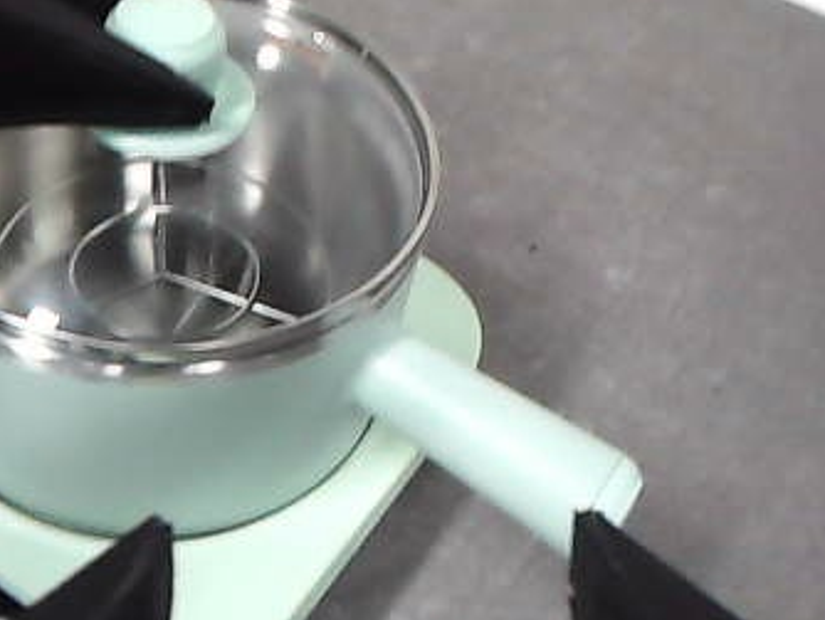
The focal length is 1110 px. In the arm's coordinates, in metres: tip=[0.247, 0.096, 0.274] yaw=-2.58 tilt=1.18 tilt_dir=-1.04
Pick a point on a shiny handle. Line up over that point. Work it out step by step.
Shiny handle: pixel (539, 468)
Where the gripper would land: below the picture
Offset right in the picture ≈ 0.054 m
Offset up in the picture ≈ 0.109 m
Picture right, in the arm's axes = (cos(yaw), sin(yaw)) = (cos(-2.58), sin(-2.58)) = (-0.846, -0.533)
Picture up, in the arm's axes = (-sin(yaw), cos(yaw)) = (0.533, -0.846)
Move = offset right * picture right + offset up * picture up = 0.054 * (-0.846, -0.533) + 0.109 * (0.533, -0.846) = (0.012, -0.121) m
New position = tip + move = (0.247, 0.096) + (0.012, -0.121) = (0.259, -0.025) m
Distance to move = sqrt(0.012^2 + (-0.121)^2) = 0.122 m
Lined up already (within 0.02 m)? 0.122 >= 0.02, so no
